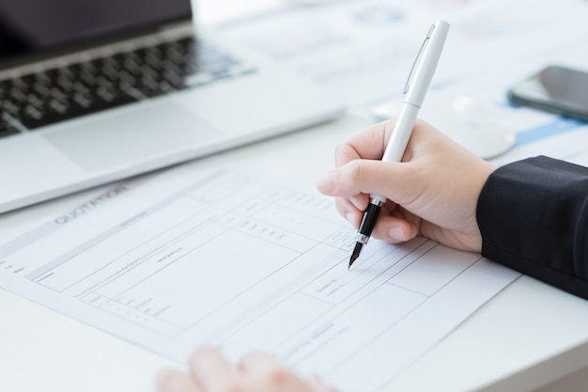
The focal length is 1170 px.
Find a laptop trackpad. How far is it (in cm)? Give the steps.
Pixel: (131, 135)
Endpoints: (49, 141), (218, 130)
Span in pixels = √((218 - 49)² + (141 - 130)²) = 169 px
Physical span ≈ 10.4 cm
Depth = focal length · physical span / span in pixels = 1170 · 10.4 / 169 = 72.0 cm
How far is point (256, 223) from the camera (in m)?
0.640
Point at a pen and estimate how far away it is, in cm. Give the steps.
Pixel: (404, 120)
Endpoints: (349, 267), (441, 21)
Span in pixels = √((441 - 349)² + (267 - 21)²) = 263 px
Physical span ≈ 14.1 cm
Depth = focal length · physical span / span in pixels = 1170 · 14.1 / 263 = 62.7 cm
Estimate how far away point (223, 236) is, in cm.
63.0
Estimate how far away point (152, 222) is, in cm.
64.9
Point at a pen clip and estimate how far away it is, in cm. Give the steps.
Pixel: (418, 58)
Endpoints: (403, 93), (433, 23)
Span in pixels = √((433 - 403)² + (93 - 23)²) = 76 px
Physical span ≈ 4.2 cm
Depth = focal length · physical span / span in pixels = 1170 · 4.2 / 76 = 64.7 cm
